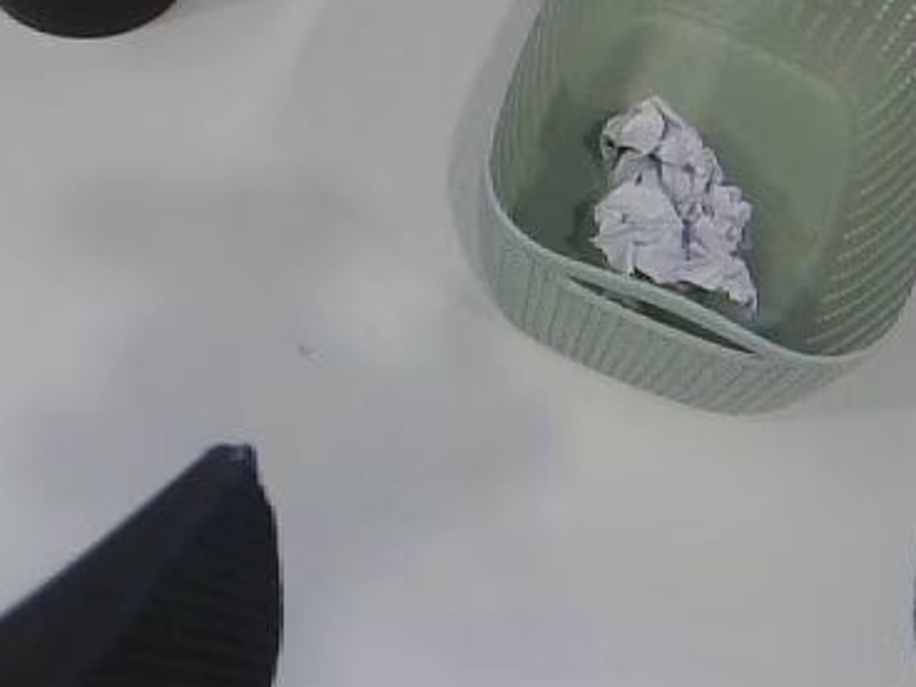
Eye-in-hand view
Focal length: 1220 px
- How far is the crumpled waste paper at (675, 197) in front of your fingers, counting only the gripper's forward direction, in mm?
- 319 mm
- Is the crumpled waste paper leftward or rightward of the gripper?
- right
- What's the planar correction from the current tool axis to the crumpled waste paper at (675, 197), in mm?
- right by 36 mm / down by 109 mm
